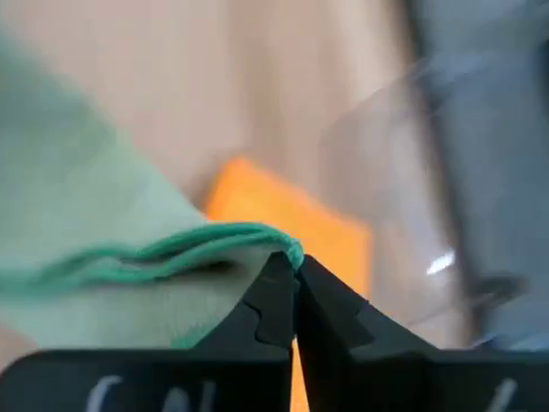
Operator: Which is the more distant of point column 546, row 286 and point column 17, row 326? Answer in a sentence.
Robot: Between point column 17, row 326 and point column 546, row 286, the one that lies farther from the camera is point column 546, row 286.
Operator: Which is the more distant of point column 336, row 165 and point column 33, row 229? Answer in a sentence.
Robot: Between point column 33, row 229 and point column 336, row 165, the one that lies farther from the camera is point column 336, row 165.
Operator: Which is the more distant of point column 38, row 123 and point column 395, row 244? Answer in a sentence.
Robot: Between point column 395, row 244 and point column 38, row 123, the one that lies farther from the camera is point column 395, row 244.
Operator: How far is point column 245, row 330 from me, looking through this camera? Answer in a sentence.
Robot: The range from the camera to point column 245, row 330 is 6.1 centimetres.
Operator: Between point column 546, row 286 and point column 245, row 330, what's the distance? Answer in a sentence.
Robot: The distance from point column 546, row 286 to point column 245, row 330 is 253.5 centimetres.
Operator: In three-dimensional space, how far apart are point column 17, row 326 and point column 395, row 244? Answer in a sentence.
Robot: From point column 17, row 326 to point column 395, row 244 it is 34.8 centimetres.
